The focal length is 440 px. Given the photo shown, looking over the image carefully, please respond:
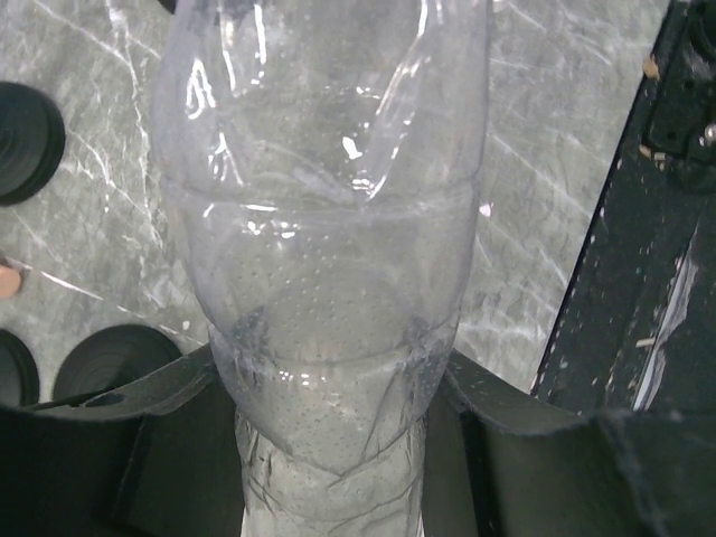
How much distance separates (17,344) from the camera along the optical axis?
0.352m

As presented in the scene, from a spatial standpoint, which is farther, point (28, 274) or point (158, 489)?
point (28, 274)

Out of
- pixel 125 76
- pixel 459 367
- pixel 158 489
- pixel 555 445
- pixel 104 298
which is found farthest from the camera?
pixel 125 76

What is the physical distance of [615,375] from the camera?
0.297 metres

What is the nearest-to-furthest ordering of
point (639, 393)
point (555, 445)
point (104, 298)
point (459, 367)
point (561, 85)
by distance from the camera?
1. point (555, 445)
2. point (459, 367)
3. point (639, 393)
4. point (561, 85)
5. point (104, 298)

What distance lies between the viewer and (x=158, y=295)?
1.137 ft

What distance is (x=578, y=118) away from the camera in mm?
323

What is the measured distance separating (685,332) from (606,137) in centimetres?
14.8

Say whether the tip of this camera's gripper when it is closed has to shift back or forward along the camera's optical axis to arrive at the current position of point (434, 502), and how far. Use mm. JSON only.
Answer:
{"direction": "back", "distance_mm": 52}

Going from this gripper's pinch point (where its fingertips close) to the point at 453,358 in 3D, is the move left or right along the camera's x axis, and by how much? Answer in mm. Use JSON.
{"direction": "right", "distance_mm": 29}

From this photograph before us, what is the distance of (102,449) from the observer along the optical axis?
56 millimetres

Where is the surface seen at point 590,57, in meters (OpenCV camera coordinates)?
(0.177, -0.162, 0.328)

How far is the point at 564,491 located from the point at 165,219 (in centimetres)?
36.3

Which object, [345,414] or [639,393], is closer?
[345,414]

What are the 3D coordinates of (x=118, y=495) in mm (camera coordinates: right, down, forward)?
(-34, 32, 62)

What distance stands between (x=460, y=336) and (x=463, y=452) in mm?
254

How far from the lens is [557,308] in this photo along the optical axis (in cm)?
30.8

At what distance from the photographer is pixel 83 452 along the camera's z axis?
52mm

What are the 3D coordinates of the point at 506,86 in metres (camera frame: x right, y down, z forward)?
(0.115, -0.141, 0.333)

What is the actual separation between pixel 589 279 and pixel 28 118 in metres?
0.465

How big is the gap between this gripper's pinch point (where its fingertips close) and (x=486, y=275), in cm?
19.6

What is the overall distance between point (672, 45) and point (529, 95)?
0.107m

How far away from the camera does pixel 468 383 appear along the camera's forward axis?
0.087 metres

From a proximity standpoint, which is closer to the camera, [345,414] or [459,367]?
[345,414]

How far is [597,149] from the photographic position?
319 millimetres

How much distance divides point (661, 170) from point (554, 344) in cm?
14.7

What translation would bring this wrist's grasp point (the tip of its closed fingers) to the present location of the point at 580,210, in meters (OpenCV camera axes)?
(0.168, -0.061, 0.165)
